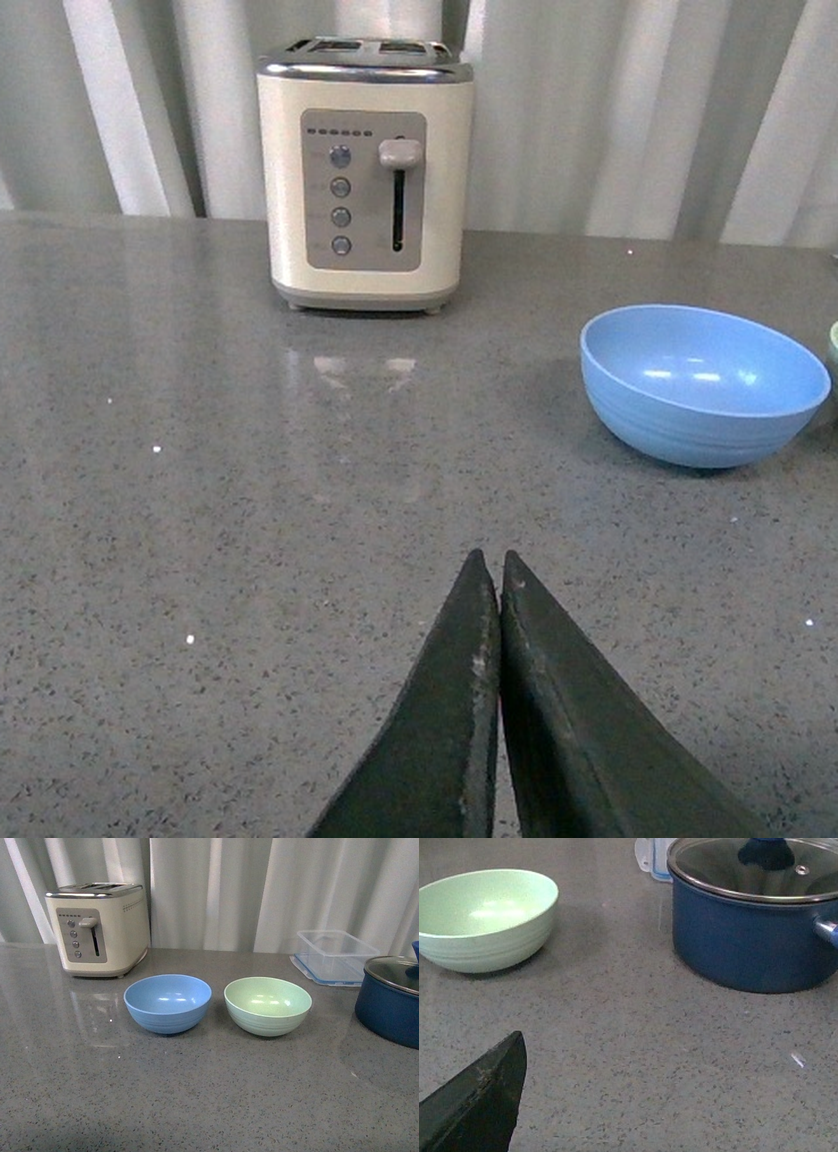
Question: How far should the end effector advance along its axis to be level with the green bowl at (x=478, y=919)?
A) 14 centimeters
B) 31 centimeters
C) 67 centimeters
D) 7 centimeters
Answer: B

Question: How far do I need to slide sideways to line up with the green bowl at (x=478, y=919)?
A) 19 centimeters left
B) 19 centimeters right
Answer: A

